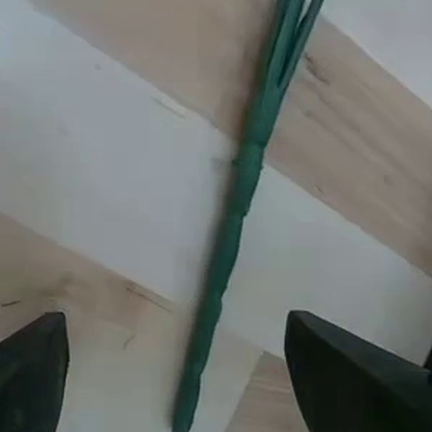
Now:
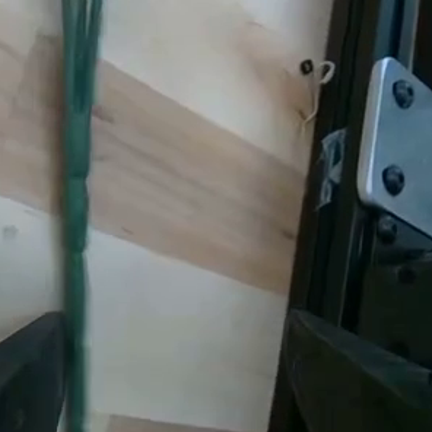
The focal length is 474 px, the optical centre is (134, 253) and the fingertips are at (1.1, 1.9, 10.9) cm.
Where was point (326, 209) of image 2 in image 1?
out of view
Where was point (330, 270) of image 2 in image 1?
out of view
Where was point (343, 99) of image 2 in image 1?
out of view
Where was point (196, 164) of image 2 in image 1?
[395, 139]
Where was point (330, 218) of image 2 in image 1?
out of view
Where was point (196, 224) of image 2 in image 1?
[382, 198]
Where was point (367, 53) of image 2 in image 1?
out of view
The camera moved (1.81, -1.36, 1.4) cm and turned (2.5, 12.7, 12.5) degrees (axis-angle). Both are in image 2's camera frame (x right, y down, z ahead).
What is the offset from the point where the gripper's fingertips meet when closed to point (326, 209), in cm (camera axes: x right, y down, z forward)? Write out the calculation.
Same point in image 1: out of view, so can't triangulate
Depth: about 15.4 cm
Right of the camera = (x - centre x) * depth / focal length = (326 - 134) * 15.4 / 474 = 6.2 cm
Down from the camera = (y - centre y) * depth / focal length = (209 - 253) * 15.4 / 474 = -1.4 cm
Offset = (right, down, depth) - fingertips = (6.2, -1.4, 15.4) - (1.1, 1.9, 10.9) = (5.1, -3.3, 4.5) cm
Is that point where the fingertips would close? no
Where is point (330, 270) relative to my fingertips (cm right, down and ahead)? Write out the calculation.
Same point in image 1: out of view, so can't triangulate
Depth: about 14.5 cm
Right of the camera = (x - centre x) * depth / focal length = (330 - 134) * 14.5 / 474 = 6.0 cm
Down from the camera = (y - centre y) * depth / focal length = (270 - 253) * 14.5 / 474 = 0.5 cm
Offset = (right, down, depth) - fingertips = (6.0, 0.5, 14.5) - (1.1, 1.9, 10.9) = (4.9, -1.4, 3.6) cm
Is that point where the fingertips would close? no
